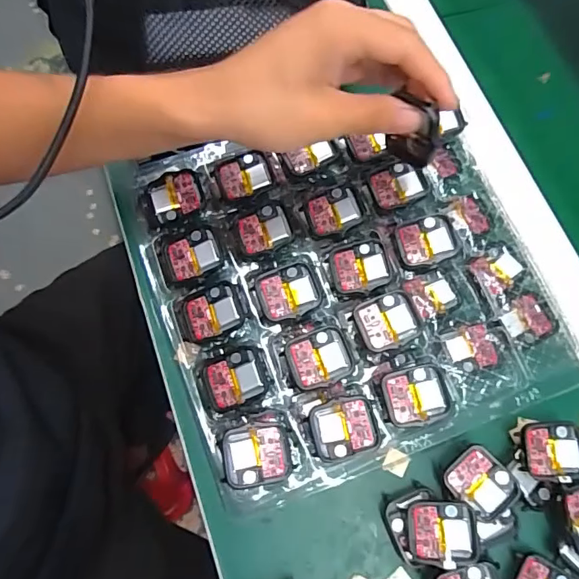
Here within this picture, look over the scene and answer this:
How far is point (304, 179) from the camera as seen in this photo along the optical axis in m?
0.367

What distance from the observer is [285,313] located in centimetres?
33.1

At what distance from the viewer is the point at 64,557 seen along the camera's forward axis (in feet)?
1.296

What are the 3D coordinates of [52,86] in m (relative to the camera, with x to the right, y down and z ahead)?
(-0.150, -0.129, 0.294)

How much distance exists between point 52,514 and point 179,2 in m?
0.427

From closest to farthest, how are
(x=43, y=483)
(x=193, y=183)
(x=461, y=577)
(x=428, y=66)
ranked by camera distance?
(x=428, y=66), (x=461, y=577), (x=193, y=183), (x=43, y=483)

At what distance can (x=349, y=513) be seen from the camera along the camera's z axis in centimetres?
31.6

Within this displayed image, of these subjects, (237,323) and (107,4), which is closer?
(237,323)

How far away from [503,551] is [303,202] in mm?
278

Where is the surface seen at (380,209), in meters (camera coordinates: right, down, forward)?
(0.071, -0.062, 0.360)

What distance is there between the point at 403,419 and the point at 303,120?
0.202 m

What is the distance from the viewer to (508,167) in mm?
410

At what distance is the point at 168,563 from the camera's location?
0.478 metres

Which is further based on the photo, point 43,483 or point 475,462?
point 43,483

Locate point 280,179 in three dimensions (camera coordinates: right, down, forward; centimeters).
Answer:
(-0.7, -8.6, 36.5)

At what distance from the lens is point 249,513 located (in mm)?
312

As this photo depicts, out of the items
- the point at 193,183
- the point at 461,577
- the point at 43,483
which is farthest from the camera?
the point at 43,483

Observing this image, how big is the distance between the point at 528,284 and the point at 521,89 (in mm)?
220

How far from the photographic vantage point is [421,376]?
0.315 metres

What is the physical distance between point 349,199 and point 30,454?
0.336 meters

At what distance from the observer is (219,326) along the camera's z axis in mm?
328

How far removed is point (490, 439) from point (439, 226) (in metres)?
0.160
